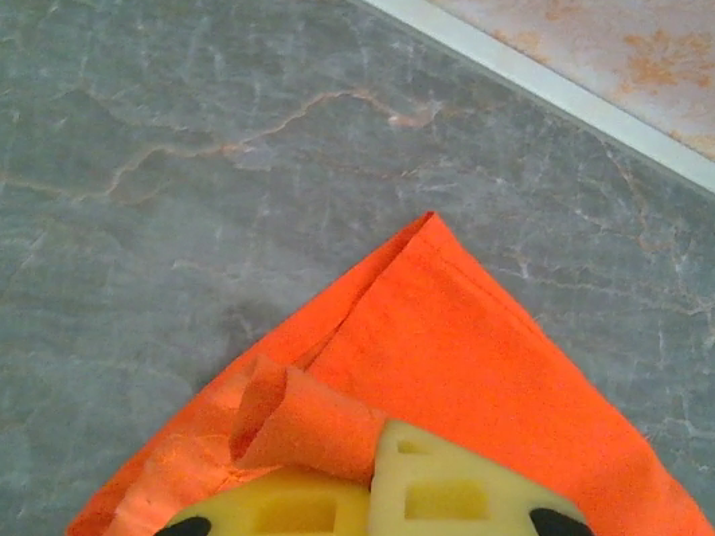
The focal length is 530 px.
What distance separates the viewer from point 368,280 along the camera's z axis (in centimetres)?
29.0

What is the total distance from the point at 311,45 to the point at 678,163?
9.93 inches

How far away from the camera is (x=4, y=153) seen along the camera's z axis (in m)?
0.262

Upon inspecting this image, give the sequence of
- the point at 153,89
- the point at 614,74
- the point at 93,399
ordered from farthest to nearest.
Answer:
the point at 614,74 > the point at 153,89 > the point at 93,399

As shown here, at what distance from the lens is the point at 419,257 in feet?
0.957

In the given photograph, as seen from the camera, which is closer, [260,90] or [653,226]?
[260,90]

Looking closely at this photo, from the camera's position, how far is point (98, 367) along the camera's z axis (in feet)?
0.855

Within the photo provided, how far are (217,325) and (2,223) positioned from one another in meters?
0.115

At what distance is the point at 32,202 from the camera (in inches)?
10.32

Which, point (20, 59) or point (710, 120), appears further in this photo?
point (710, 120)

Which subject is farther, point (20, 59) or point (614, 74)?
point (614, 74)

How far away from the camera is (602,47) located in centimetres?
31.4

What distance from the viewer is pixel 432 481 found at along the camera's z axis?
72mm

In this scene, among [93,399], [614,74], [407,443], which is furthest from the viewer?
[614,74]

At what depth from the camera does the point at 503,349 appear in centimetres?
29.2

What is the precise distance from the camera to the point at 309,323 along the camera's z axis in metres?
0.279

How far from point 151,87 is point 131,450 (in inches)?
7.32

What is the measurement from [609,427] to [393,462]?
0.886ft

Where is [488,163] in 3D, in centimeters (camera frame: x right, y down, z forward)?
(7.9, -6.3, 31.4)

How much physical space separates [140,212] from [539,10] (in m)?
0.255

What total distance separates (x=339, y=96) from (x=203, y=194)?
95mm

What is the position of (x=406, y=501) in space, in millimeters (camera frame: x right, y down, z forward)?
(6, 29, 67)

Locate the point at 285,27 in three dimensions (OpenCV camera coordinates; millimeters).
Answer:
(-41, -137, 297)
